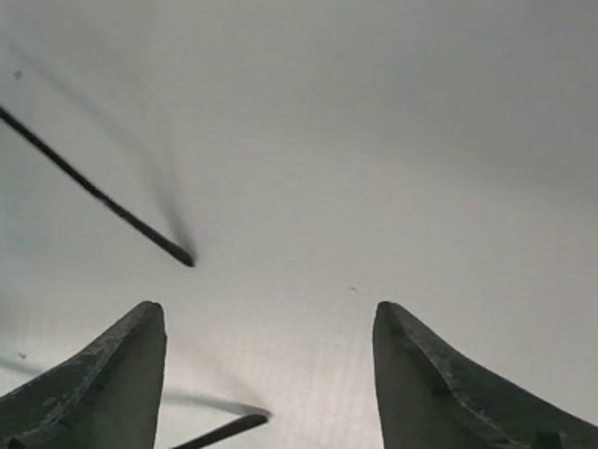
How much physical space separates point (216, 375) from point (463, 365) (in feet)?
0.570

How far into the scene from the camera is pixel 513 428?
0.080 metres

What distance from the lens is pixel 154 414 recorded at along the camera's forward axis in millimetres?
135

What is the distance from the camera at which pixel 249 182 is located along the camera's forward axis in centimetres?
25.0

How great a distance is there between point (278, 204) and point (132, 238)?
2.52 inches

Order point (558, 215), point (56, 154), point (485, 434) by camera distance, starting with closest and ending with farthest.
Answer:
point (485, 434)
point (558, 215)
point (56, 154)

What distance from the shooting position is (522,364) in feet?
0.749

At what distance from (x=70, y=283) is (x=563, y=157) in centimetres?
19.7

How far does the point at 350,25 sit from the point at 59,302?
0.165m

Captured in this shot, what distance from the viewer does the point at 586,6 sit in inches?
8.26

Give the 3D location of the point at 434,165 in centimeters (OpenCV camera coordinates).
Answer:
(4.6, -2.0, 22.9)

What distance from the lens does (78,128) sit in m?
0.269

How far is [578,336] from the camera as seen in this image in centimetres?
22.2

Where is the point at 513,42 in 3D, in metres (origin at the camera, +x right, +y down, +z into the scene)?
(0.068, -0.058, 0.217)

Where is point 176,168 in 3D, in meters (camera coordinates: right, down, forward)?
(-0.048, -0.022, 0.258)

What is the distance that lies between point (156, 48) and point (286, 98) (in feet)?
0.184

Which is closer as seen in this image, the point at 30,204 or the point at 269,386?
the point at 269,386

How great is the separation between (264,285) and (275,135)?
0.183ft

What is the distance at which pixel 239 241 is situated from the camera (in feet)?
0.832

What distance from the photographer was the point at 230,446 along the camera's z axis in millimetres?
266

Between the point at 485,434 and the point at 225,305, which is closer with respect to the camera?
the point at 485,434

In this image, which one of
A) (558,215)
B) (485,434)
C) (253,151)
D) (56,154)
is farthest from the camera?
(56,154)

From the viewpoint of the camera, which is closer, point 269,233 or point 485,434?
point 485,434
